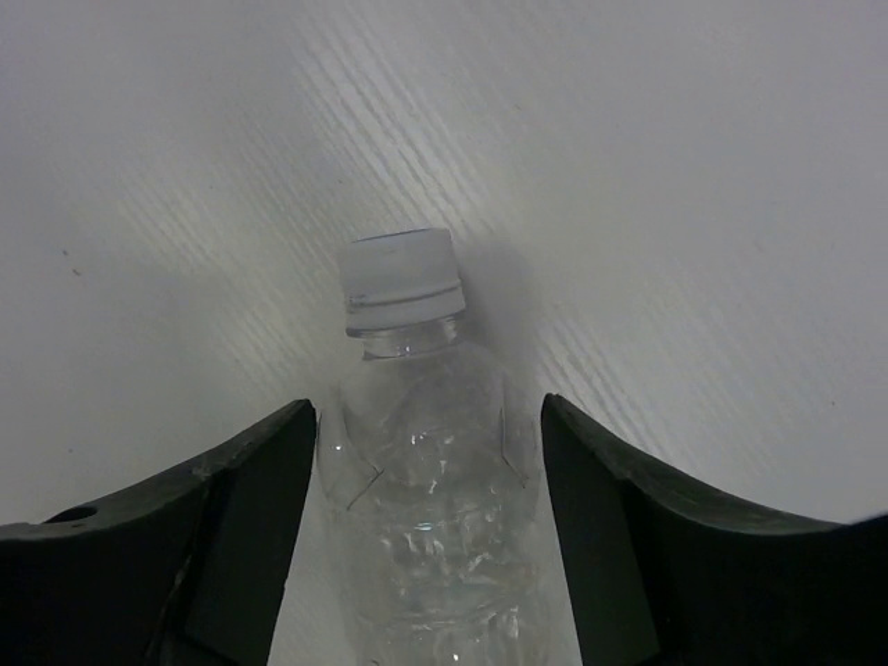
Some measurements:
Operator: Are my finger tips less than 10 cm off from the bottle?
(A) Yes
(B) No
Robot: (A)
